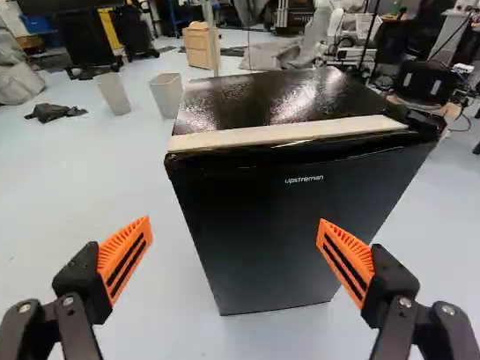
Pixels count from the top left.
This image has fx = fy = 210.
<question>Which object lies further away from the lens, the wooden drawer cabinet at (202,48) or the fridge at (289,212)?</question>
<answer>the wooden drawer cabinet</answer>
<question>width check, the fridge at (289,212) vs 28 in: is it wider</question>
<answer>no</answer>
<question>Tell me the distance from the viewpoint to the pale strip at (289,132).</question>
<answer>Looks like 37.7 cm.</answer>
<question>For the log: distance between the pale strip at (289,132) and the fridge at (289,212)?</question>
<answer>16.5 cm or so.</answer>
